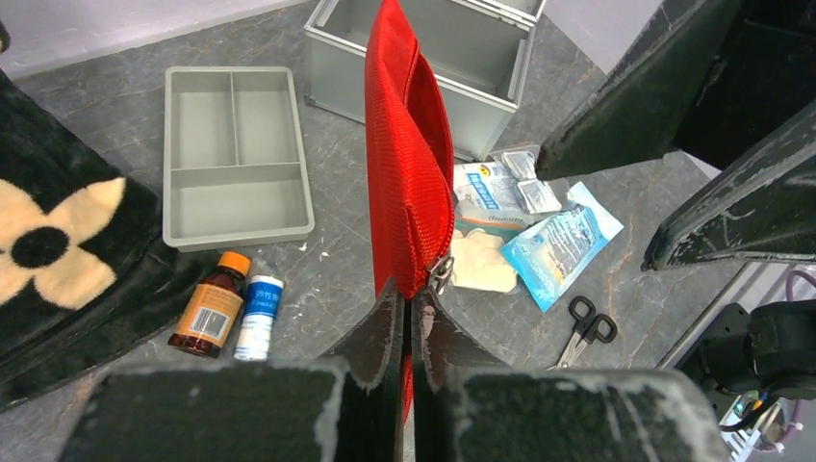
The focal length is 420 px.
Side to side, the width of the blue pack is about 85 millimeters.
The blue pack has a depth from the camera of 511 millimeters.
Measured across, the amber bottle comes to 42 millimeters.
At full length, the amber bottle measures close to 99 millimeters.
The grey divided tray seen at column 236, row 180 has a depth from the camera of 471 millimeters.
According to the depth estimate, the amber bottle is 376 millimeters from the camera.
